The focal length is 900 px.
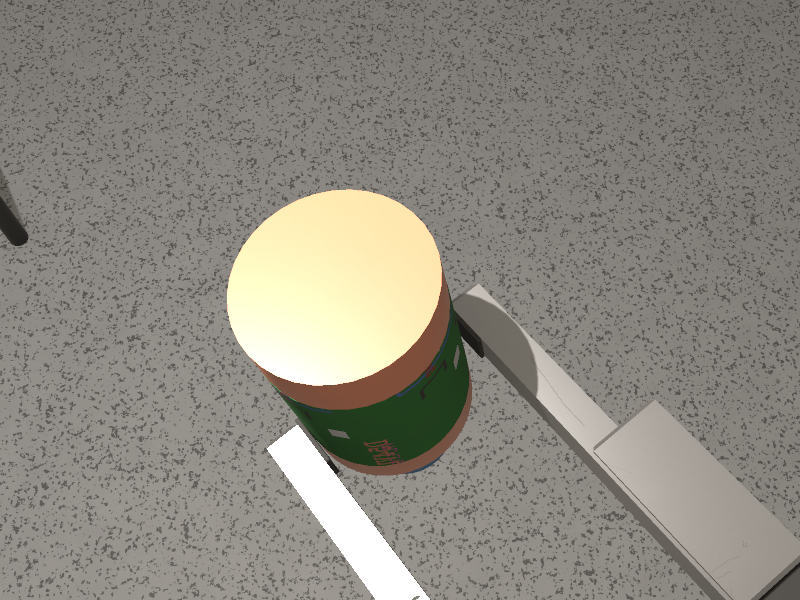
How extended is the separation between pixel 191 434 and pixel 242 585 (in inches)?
8.53

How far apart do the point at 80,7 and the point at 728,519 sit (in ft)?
5.237

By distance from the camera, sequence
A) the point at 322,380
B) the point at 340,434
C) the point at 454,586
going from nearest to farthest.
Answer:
the point at 322,380 → the point at 340,434 → the point at 454,586

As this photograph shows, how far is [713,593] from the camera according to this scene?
20.0 cm

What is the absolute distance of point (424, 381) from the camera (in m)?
0.202

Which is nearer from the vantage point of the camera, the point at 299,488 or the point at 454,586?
the point at 299,488

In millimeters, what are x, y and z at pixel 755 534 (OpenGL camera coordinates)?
(79, -52, -198)

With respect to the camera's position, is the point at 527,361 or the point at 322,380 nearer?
the point at 322,380

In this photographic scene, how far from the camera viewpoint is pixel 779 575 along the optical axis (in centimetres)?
19.4

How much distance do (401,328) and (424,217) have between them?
1206 mm

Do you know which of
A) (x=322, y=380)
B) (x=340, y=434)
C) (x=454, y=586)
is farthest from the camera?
(x=454, y=586)

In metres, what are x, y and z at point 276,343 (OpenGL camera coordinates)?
(-0.026, -0.009, -0.191)

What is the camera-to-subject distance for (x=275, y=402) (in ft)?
4.113

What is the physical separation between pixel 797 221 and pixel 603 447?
1317 millimetres

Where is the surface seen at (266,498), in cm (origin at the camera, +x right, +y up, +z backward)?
(-17.8, -26.4, -119.6)

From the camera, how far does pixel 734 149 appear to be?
4.749ft

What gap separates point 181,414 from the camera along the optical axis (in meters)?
1.244

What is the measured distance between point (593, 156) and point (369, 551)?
1.299 m

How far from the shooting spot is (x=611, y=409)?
1.256m

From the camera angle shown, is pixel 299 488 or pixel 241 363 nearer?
pixel 299 488

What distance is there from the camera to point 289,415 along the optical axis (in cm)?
124.6

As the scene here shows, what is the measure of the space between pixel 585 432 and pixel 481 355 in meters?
0.037

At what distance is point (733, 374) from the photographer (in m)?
1.280
